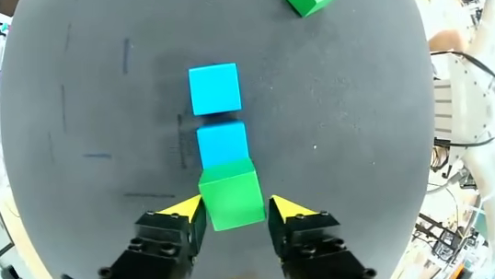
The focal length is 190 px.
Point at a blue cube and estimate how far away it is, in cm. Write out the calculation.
Location: (214, 88)
Edge pixels: (190, 92), (238, 86)
Apparent size = √((238 − 190)² + (92 − 86)²) = 48 px
Real size ≈ 3.0 cm
Distance from the camera = focal length × real size ÷ apparent size = 190 × 3.0 ÷ 48 = 11.9 cm
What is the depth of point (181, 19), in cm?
14.1
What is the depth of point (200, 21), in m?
0.14
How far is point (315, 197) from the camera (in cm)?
15.9
